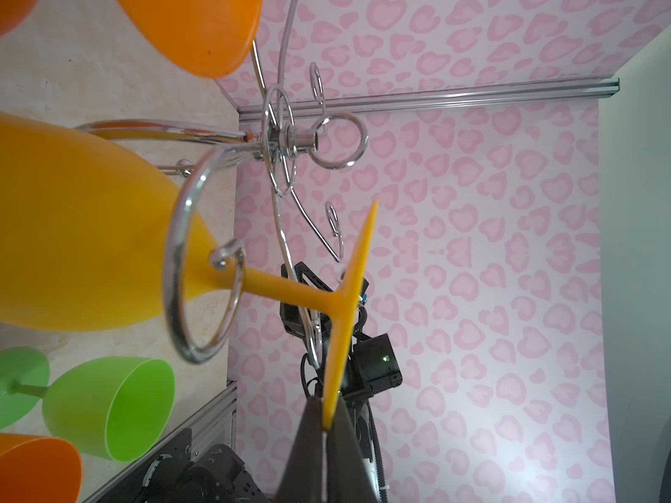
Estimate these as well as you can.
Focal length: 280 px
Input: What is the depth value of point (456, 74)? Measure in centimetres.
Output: 69.5 centimetres
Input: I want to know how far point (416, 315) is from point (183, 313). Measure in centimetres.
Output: 75.6 centimetres
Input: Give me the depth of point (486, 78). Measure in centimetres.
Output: 70.9 centimetres
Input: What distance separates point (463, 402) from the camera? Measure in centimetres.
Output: 73.1 centimetres
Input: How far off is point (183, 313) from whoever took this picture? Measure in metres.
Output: 0.060 metres
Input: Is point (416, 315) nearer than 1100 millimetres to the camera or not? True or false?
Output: True
